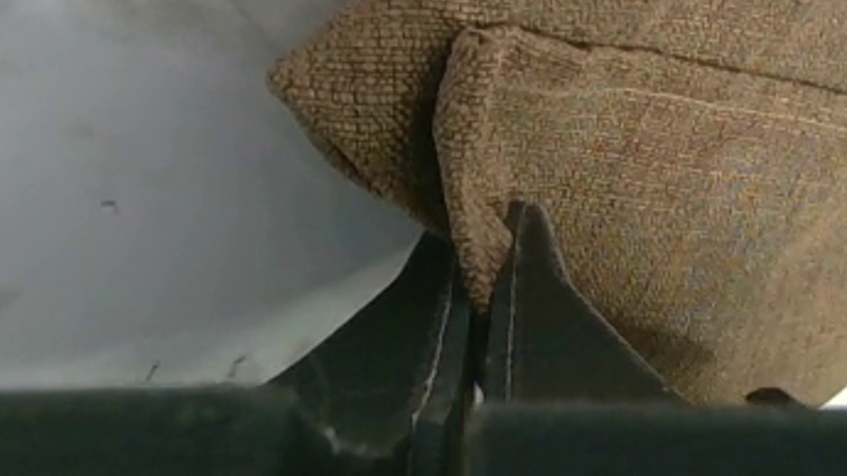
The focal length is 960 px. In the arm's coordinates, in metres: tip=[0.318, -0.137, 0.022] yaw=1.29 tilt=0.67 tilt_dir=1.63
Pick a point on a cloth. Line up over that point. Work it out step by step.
Cloth: at (806, 18)
Spot straight below the gripper: (475, 203)
Gap right in the image ≈ 0.074 m
Gap up in the image ≈ 0.008 m
Image right, in the arm's axes = (cos(yaw), sin(yaw)) = (cos(1.29), sin(1.29)) = (0.277, 0.961)
Image up, in the arm's axes = (-sin(yaw), cos(yaw)) = (-0.961, 0.277)
Move = gap right · image right + gap up · image up = 0.074 · (0.277, 0.961) + 0.008 · (-0.961, 0.277) = (0.013, 0.073) m
Goal = tip + move = (0.318, -0.137) + (0.013, 0.073) = (0.331, -0.064) m
Distance to move = √(0.013² + 0.073²) = 0.074 m
Lined up before the move (within 0.02 m)? 0.074 ≥ 0.02, so no
